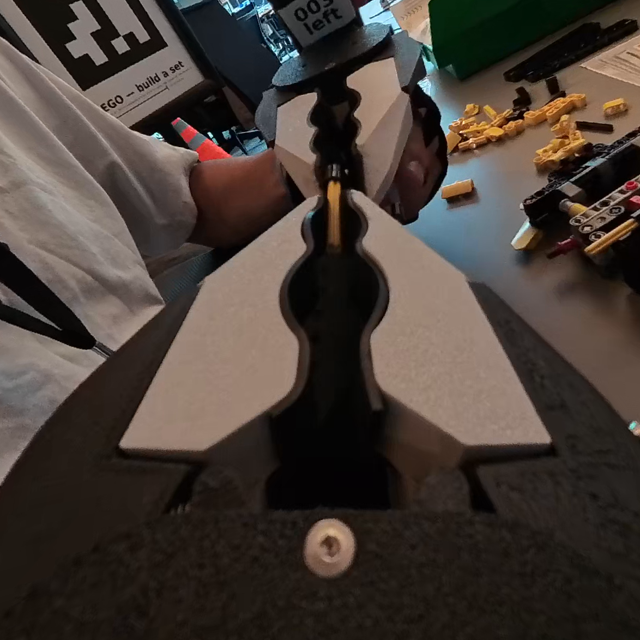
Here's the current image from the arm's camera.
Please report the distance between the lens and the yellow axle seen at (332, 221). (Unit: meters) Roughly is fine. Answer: Somewhere near 0.13 meters.
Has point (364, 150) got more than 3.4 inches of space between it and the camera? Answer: yes
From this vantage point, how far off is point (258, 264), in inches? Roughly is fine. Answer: Somewhere near 4 inches.
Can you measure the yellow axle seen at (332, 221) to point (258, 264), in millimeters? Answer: That's roughly 42 millimeters.
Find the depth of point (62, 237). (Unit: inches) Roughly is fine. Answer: 12 inches from the camera.
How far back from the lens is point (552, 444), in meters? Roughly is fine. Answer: Depth: 0.07 meters.
